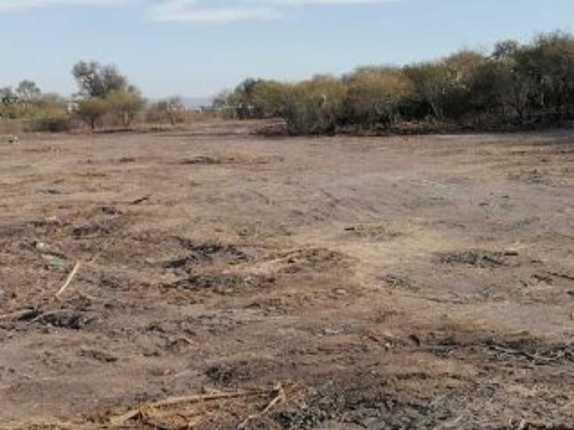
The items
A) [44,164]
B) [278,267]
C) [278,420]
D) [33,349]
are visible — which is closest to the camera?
[278,420]

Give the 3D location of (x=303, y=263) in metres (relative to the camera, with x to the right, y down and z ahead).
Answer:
(0.16, 0.49, 10.41)

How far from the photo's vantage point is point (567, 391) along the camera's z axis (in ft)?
19.5

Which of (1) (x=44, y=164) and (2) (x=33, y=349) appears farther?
(1) (x=44, y=164)

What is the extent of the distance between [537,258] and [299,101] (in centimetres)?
2615

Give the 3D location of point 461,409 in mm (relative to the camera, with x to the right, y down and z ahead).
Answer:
(977, 1087, 5741)

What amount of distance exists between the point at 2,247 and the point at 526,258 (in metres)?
6.03

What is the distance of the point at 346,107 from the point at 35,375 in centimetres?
2921

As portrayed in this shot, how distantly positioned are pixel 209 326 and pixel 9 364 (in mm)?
1549

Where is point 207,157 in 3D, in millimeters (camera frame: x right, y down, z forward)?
(-1877, -1366, 24789)

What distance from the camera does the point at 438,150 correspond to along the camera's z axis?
24.8 meters

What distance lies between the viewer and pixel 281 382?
21.1 ft

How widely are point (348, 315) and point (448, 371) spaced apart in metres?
1.78

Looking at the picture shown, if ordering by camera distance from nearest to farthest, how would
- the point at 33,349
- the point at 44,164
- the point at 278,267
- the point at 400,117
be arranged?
the point at 33,349 → the point at 278,267 → the point at 44,164 → the point at 400,117

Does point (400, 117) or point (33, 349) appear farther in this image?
point (400, 117)

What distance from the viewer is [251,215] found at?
14281 millimetres

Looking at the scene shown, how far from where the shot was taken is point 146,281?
996 centimetres

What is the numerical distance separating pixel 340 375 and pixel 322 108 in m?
29.5

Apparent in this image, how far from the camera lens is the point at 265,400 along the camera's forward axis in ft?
20.0

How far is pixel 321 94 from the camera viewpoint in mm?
36139

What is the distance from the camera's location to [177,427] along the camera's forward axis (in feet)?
18.8

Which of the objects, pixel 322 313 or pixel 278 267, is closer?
pixel 322 313

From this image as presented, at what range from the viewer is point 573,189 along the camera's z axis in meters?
15.5
